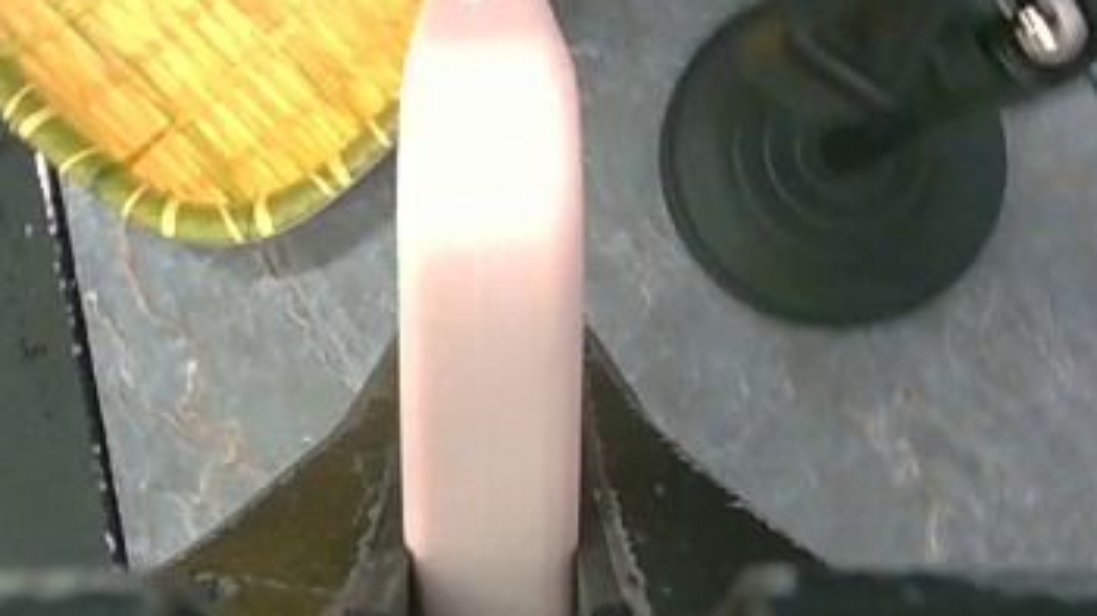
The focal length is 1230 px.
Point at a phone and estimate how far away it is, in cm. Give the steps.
Location: (485, 157)
Endpoints: (398, 426), (579, 426)
Span in pixels = 579 - 398 = 181 px
Actual span: about 1.2 cm
Depth = focal length * actual span / span in pixels = 1230 * 1.2 / 181 = 8.2 cm
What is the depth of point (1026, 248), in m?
0.403
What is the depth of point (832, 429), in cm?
39.4
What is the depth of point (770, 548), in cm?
8.4
